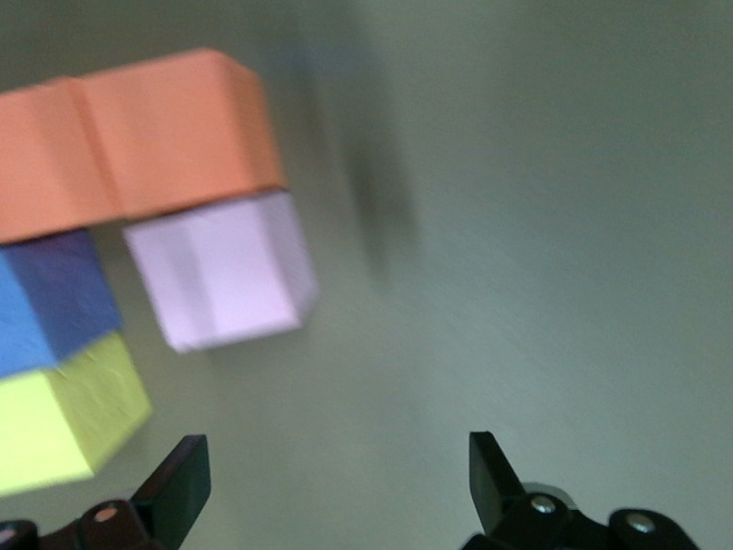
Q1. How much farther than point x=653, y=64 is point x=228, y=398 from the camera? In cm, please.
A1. 5 centimeters

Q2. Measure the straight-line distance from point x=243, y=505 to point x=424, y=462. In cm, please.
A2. 13 centimeters

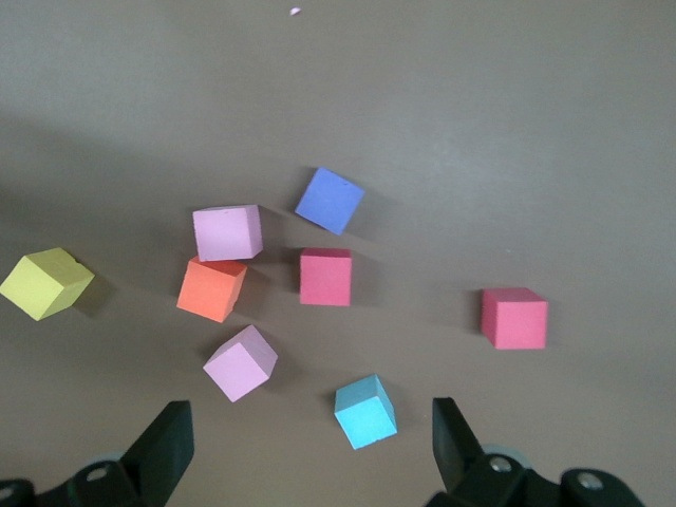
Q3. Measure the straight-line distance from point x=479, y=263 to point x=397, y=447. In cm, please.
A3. 29 centimeters

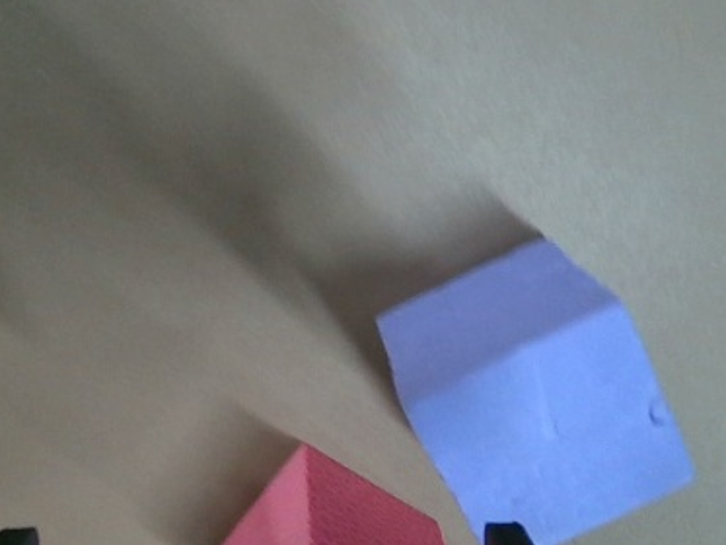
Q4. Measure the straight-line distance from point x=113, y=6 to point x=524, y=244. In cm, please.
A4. 14 centimeters

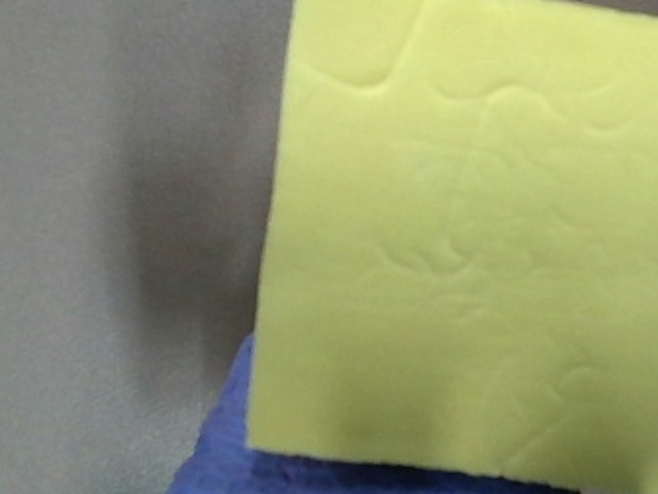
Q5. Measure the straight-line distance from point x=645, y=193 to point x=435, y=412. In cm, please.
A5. 4 centimeters

